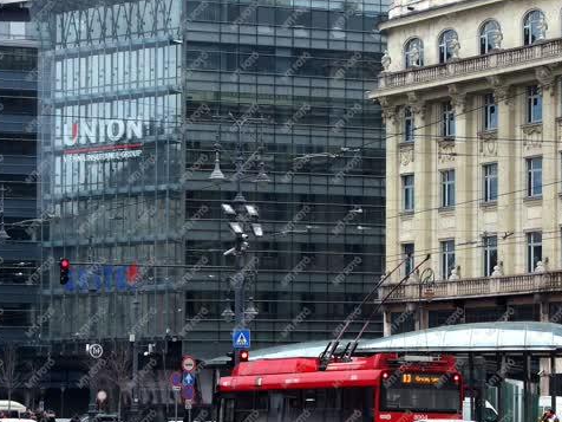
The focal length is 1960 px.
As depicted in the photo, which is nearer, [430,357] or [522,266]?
[430,357]

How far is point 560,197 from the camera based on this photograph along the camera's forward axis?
77.9 meters

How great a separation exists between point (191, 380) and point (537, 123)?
72.9ft

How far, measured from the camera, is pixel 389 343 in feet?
203

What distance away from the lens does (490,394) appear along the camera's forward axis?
71956 mm

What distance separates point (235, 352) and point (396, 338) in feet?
18.8

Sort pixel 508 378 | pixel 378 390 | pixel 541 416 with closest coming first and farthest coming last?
pixel 378 390 → pixel 541 416 → pixel 508 378

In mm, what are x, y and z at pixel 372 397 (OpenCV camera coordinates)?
(2216, 4517, 47595)

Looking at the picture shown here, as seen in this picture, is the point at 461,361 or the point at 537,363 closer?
the point at 461,361

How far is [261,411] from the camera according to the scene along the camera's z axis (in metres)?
53.9

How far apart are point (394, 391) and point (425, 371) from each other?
0.94 metres

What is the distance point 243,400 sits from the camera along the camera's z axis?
55.1 meters

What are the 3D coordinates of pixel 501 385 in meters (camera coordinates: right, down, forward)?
(7.46, 5.92, 66.57)

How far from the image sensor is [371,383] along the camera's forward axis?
47.6 meters

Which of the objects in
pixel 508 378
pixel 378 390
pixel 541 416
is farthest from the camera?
pixel 508 378

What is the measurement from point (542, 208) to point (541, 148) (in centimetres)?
244

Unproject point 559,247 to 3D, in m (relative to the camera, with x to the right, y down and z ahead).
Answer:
(10.98, 1.45, 77.51)

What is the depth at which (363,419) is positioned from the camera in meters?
48.0

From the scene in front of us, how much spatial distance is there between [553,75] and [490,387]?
46.1 feet

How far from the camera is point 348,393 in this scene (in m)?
48.6

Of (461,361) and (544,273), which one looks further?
(544,273)

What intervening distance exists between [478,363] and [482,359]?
80cm

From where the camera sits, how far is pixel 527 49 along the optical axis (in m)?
78.8
